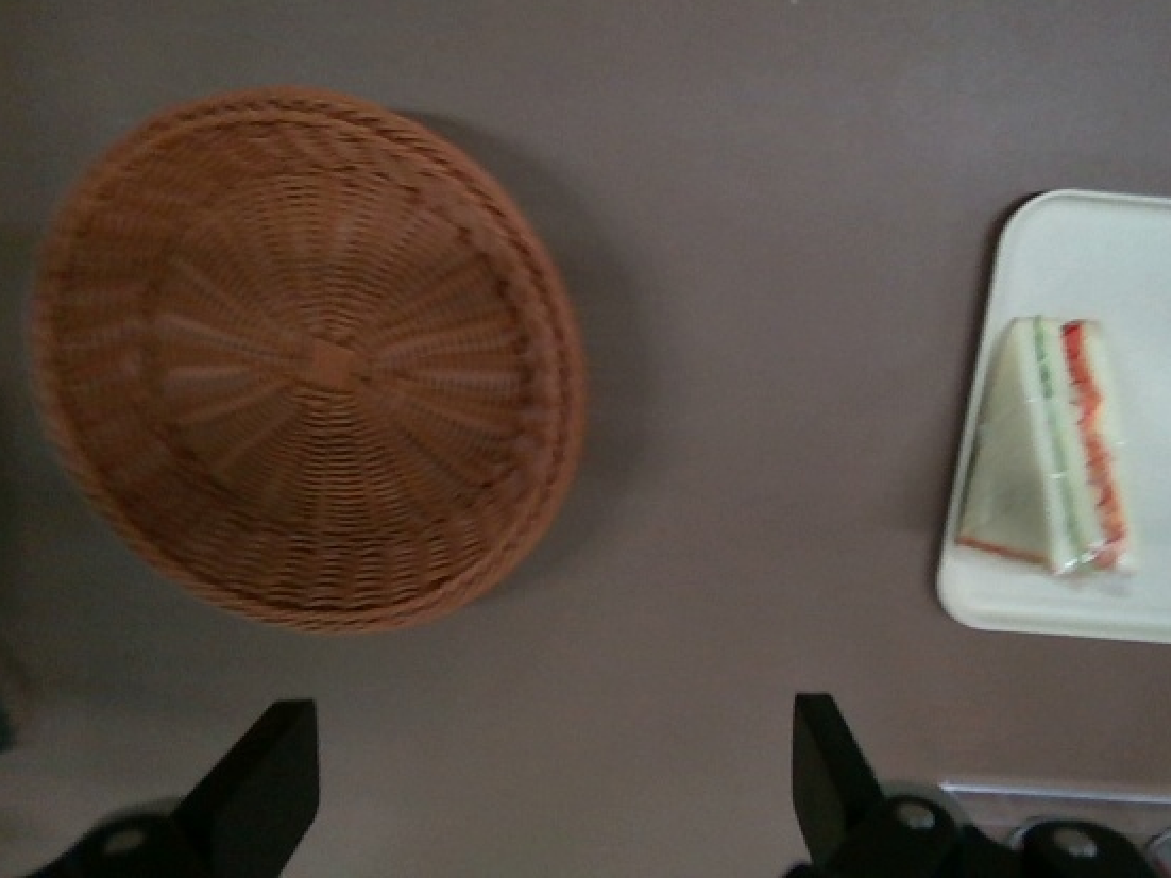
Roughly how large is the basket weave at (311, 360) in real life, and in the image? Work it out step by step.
Actual size ≈ 28.9 cm
Endpoints: (37, 360), (581, 360)
Size in pixels = 581 − 37 = 544 px
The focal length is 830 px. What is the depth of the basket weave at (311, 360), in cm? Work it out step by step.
Distance = focal length × actual size / size in pixels = 830 × 28.9 / 544 = 44.1 cm
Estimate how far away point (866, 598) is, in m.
0.516
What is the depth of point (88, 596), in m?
0.524
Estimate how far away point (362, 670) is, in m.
0.534
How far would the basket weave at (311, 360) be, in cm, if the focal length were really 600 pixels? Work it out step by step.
Distance = focal length × actual size / size in pixels = 600 × 28.9 / 544 = 31.9 cm
